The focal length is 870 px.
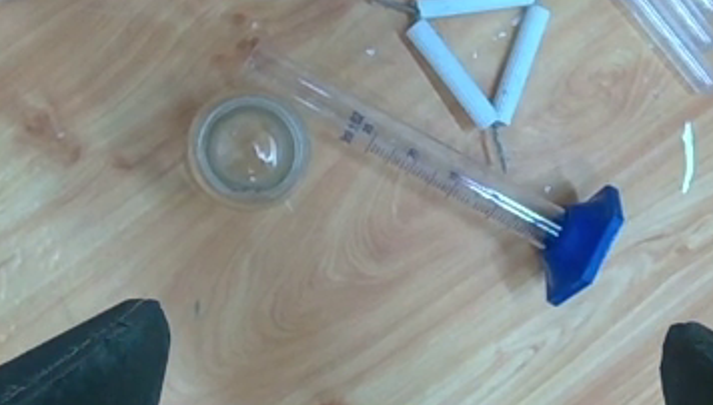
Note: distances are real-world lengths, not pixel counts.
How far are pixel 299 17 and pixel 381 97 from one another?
49 millimetres

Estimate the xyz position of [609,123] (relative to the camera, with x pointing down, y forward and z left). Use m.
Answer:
(-0.037, 0.401, -0.120)

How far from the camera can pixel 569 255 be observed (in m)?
0.36

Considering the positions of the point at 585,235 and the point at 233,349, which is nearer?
the point at 585,235

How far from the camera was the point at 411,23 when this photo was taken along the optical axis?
1.258 feet

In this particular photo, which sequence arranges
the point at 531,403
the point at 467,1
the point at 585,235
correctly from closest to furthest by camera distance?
1. the point at 585,235
2. the point at 467,1
3. the point at 531,403

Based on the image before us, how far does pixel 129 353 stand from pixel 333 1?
270 mm

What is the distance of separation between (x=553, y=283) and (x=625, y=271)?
0.187ft

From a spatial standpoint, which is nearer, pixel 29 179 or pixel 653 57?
pixel 29 179

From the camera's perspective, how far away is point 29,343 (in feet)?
1.21

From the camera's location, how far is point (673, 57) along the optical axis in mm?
403

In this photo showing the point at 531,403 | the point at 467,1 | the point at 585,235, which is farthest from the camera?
the point at 531,403

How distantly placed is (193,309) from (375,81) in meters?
0.13

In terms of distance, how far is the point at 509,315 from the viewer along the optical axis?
15.72 inches

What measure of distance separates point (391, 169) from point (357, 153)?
0.055ft

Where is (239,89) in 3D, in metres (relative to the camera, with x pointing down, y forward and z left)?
(-0.048, 0.375, 0.049)

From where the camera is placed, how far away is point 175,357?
378mm

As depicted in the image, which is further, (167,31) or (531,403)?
(531,403)

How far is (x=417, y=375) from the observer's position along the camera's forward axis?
395mm

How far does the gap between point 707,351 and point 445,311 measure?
10.80 inches

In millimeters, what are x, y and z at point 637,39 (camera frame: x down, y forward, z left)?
(-77, 400, -133)

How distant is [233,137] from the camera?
30.0cm

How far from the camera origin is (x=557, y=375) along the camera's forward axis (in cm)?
40.5
